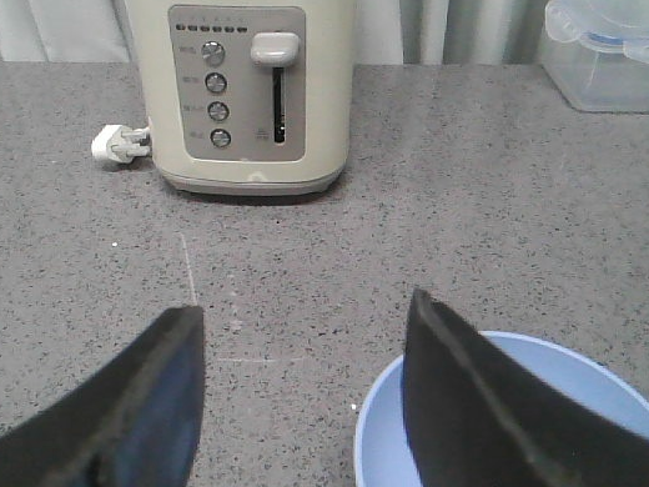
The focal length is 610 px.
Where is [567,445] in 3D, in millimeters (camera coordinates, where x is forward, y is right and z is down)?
(73, 28, 23)

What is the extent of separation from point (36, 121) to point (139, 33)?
0.753ft

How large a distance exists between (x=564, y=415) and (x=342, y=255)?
347 millimetres

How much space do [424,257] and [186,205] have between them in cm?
18.3

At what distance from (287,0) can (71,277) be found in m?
0.226

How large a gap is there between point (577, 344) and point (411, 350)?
292 mm

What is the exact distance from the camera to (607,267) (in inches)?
16.70

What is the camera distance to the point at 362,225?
0.451 metres

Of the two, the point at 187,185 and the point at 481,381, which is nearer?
the point at 481,381

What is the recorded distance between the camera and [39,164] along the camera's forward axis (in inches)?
19.75

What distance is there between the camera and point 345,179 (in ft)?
1.624

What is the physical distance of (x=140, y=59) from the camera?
39.5 centimetres

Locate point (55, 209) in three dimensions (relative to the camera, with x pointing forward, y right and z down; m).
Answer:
(0.458, -0.203, -0.026)

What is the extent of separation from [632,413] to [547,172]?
0.876ft

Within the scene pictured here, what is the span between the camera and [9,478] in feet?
0.214

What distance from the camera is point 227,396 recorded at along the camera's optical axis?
339 mm

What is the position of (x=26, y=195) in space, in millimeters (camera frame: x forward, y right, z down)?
(469, -231, -37)

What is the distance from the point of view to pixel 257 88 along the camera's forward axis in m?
0.390

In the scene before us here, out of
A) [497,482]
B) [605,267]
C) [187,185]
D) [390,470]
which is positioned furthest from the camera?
[187,185]

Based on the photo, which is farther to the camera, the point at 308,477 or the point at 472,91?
the point at 472,91

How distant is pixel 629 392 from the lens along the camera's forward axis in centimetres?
28.1

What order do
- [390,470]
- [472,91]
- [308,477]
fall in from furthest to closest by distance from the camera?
[472,91]
[308,477]
[390,470]

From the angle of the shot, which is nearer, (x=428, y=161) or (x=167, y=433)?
(x=167, y=433)
